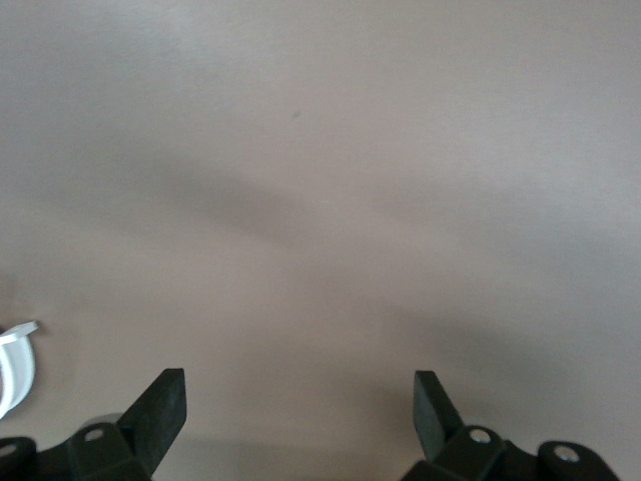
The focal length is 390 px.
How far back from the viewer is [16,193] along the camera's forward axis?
319mm

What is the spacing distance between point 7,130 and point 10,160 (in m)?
0.023

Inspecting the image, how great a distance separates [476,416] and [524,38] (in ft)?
1.019

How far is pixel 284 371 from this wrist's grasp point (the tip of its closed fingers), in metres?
0.197

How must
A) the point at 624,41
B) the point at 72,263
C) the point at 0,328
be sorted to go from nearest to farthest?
1. the point at 624,41
2. the point at 72,263
3. the point at 0,328

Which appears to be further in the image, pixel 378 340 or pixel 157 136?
pixel 378 340

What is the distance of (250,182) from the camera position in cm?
30.2

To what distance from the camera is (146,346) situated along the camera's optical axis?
355 millimetres

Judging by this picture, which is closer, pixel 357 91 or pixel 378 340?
pixel 357 91

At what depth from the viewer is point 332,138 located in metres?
0.287

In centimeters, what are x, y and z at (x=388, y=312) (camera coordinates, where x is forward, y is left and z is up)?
(32.7, -5.4, -5.7)

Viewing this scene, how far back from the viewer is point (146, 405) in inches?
4.75

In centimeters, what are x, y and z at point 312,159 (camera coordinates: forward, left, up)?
(29.3, 0.8, 6.4)

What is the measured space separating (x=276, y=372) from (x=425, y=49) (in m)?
0.288

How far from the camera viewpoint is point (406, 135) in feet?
0.928

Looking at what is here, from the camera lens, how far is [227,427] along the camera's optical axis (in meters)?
0.377

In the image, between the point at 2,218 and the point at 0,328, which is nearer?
the point at 2,218

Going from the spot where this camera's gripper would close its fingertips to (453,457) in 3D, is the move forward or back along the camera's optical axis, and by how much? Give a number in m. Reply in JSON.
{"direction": "back", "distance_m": 0.070}

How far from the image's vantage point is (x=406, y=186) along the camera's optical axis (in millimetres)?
294

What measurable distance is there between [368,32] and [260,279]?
0.203 meters

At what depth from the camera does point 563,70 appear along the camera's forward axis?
262mm

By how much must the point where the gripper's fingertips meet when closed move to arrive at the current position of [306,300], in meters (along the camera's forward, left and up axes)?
(0.165, 0.004, 0.015)

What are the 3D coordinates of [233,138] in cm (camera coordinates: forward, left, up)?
(29.2, 6.8, 8.0)

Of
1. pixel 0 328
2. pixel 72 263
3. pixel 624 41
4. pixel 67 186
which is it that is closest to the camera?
pixel 624 41

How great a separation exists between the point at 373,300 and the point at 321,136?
13.8 cm

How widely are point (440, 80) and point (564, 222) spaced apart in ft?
0.470

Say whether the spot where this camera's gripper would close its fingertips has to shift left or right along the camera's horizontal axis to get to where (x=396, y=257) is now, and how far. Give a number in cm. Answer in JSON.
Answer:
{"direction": "right", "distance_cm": 6.8}
